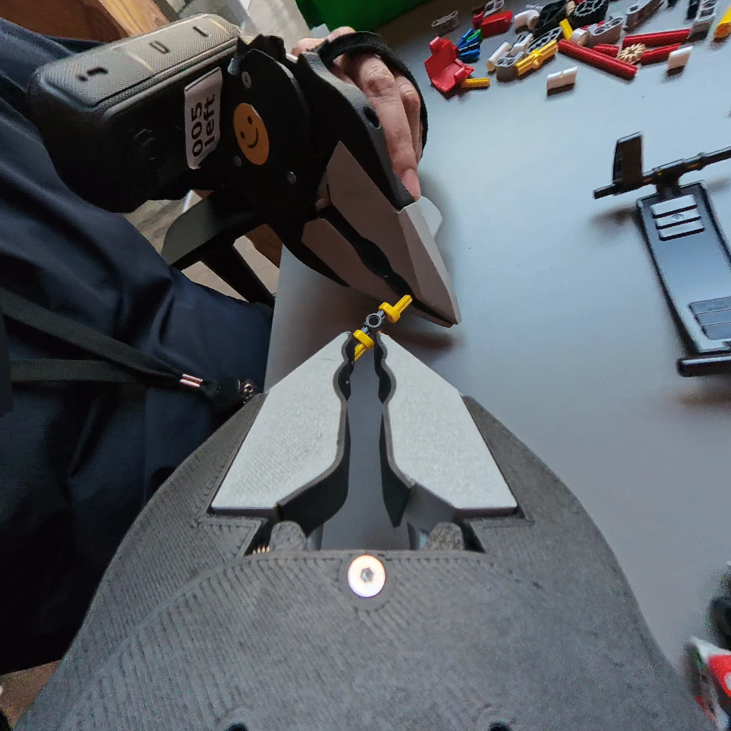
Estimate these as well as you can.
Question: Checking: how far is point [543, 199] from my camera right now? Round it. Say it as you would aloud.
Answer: Seven inches

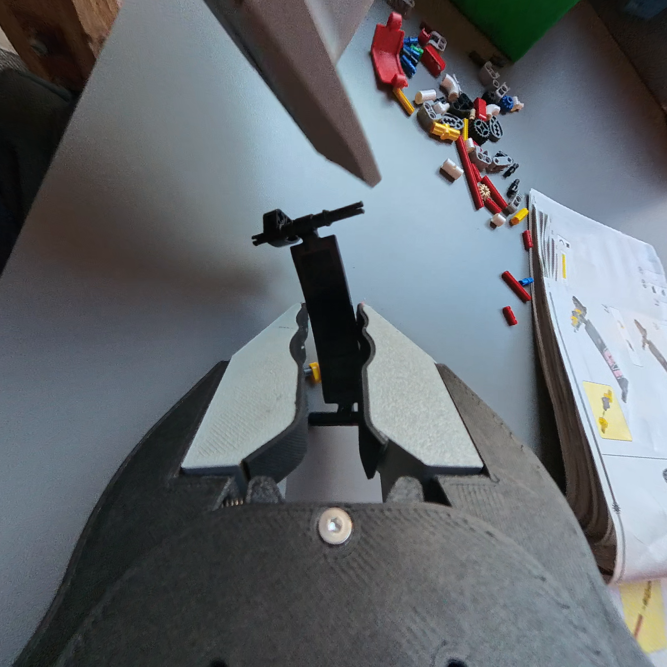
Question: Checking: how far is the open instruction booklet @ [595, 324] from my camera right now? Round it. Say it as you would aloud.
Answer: Nine inches

